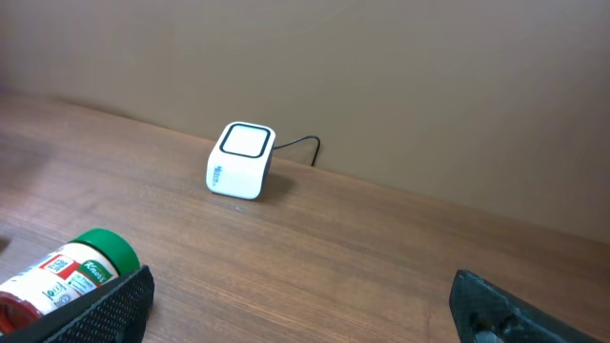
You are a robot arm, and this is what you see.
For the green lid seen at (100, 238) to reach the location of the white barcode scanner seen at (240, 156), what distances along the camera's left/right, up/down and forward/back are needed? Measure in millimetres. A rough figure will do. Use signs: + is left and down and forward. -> (-83, -83, +214)
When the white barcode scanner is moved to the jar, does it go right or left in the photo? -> left
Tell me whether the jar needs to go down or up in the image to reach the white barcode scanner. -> up
